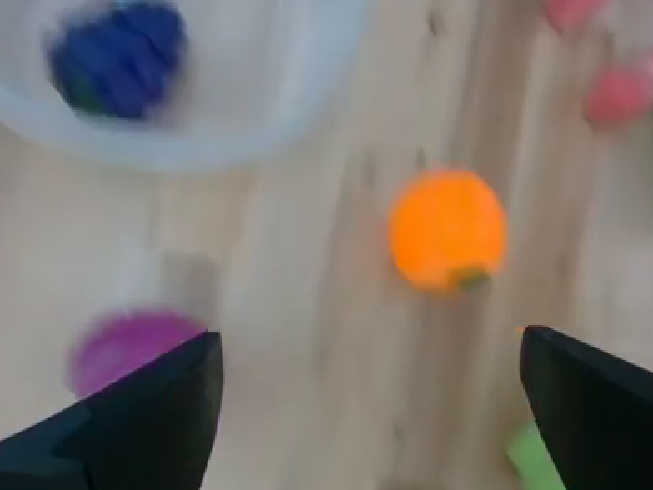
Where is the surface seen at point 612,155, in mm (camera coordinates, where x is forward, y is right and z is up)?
(294, 154, 48)

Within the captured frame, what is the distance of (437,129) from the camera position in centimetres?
28.2

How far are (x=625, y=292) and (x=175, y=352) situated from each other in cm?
26.5

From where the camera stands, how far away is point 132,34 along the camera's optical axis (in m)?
0.220

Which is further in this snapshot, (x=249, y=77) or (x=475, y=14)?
(x=475, y=14)

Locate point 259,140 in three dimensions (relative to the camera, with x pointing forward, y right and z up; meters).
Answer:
(0.227, -0.028, 0.043)

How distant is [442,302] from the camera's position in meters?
0.270

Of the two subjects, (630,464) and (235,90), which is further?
(235,90)

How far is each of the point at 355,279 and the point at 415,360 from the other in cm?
5.0

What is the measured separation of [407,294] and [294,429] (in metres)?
0.085

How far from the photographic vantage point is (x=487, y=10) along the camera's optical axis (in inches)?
11.59

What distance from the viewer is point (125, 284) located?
0.821 ft

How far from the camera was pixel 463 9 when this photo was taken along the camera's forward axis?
0.293 m

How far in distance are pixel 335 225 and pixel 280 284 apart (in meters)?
0.040

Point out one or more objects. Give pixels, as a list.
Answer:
- clear round tub (157,120)

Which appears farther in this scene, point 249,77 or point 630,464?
point 249,77

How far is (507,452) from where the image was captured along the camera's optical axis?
26.3 centimetres

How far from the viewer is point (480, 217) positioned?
0.756 feet
